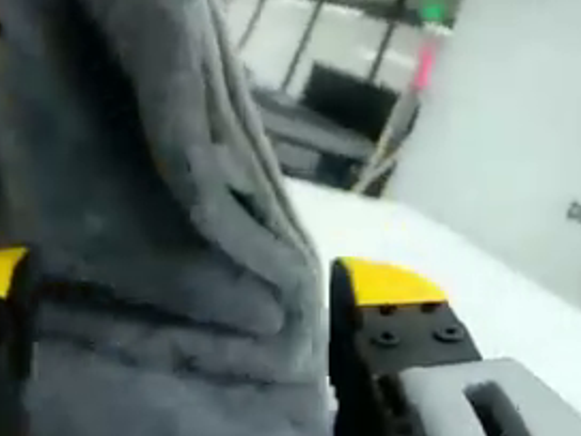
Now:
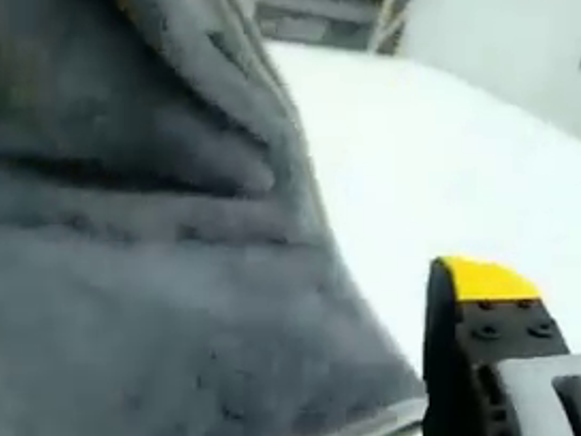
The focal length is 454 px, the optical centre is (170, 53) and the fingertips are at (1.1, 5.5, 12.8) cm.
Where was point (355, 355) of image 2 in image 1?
out of view
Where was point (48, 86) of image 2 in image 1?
[60, 207]
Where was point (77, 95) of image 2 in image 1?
[90, 221]
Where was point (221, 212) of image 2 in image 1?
[221, 348]
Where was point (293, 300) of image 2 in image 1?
[271, 431]
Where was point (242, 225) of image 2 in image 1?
[239, 362]
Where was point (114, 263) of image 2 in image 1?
[114, 382]
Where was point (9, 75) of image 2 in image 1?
[20, 188]
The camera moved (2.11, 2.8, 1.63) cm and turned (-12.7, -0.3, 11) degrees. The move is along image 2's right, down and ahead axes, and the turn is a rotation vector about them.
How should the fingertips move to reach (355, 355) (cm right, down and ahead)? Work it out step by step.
Match in image 1: out of view, so can't triangulate
Depth ≈ 12.5 cm
Right of the camera ≈ 6.6 cm
Down from the camera ≈ 10.7 cm
From the fingertips = (right, down, depth) − fingertips = (6.6, 10.7, 12.5) − (1.1, 5.5, 12.8) = (5.5, 5.2, -0.3) cm
Between the fingers? no
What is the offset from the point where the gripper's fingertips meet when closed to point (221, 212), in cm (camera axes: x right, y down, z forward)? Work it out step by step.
Match in image 1: (221, 348)
Lens distortion: too large to triangulate
Depth ≈ 17.9 cm
Right of the camera ≈ 2.1 cm
Down from the camera ≈ 6.6 cm
From the fingertips = (right, down, depth) − fingertips = (2.1, 6.6, 17.9) − (1.1, 5.5, 12.8) = (1.0, 1.1, 5.1) cm
Between the fingers? no
